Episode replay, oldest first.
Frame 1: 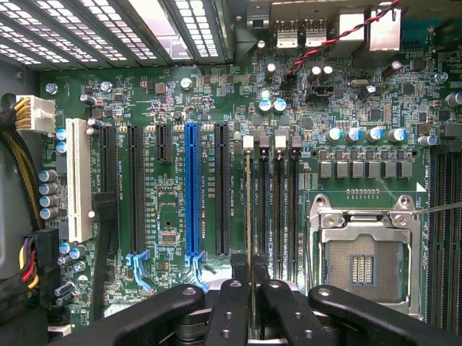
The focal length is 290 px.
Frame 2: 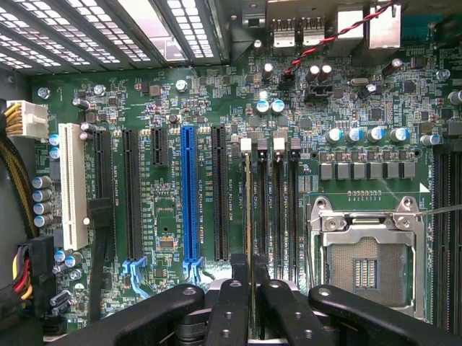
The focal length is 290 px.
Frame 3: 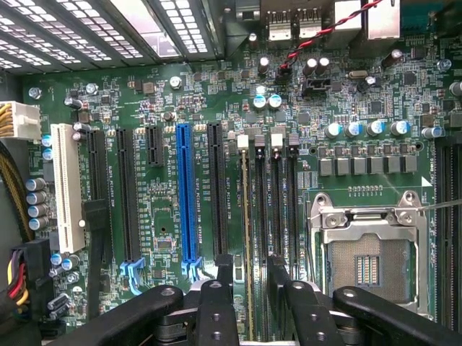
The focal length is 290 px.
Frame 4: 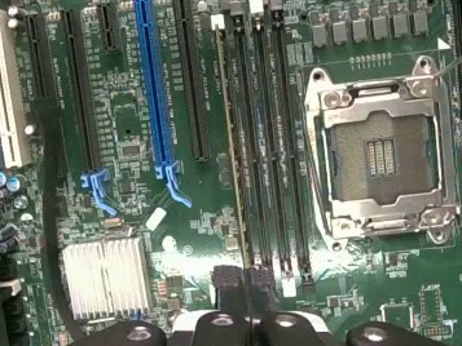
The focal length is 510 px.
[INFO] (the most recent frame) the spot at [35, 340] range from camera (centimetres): 30.8
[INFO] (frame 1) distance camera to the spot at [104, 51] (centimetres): 17.6
